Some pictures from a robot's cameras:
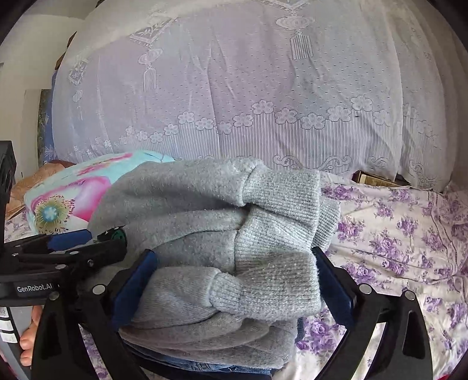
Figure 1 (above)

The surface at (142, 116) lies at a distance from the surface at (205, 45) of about 29.5 cm.
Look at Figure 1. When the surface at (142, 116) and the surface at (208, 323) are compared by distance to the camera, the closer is the surface at (208, 323).
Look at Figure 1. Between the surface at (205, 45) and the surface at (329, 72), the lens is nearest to the surface at (329, 72).
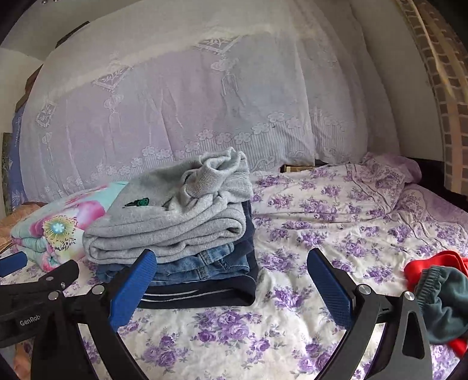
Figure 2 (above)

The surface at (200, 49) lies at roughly 53.3 cm from the camera.
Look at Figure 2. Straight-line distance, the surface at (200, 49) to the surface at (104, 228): 66.2 cm.
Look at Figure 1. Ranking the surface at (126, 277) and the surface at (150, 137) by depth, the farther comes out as the surface at (150, 137).
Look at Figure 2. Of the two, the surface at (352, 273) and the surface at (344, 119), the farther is the surface at (344, 119).
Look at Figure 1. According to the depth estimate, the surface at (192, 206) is 11.8 cm from the camera.
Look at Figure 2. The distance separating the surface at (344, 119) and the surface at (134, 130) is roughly 73.5 cm.
